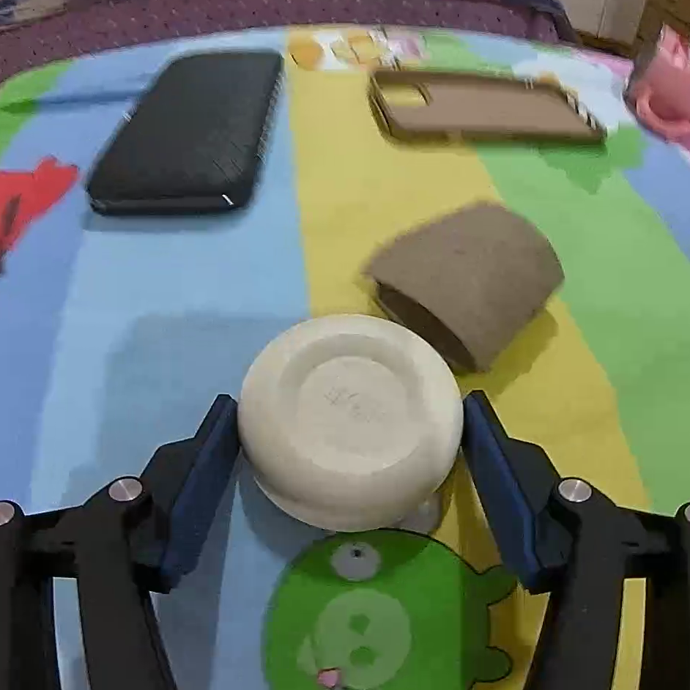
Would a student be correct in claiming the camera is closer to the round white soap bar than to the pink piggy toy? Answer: yes
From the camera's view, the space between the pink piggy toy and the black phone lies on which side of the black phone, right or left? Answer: right
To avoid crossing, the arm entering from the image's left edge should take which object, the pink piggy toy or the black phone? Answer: the black phone
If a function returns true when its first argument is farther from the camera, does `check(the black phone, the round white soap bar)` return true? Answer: yes
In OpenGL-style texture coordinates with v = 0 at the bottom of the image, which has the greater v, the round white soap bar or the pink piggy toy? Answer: the pink piggy toy
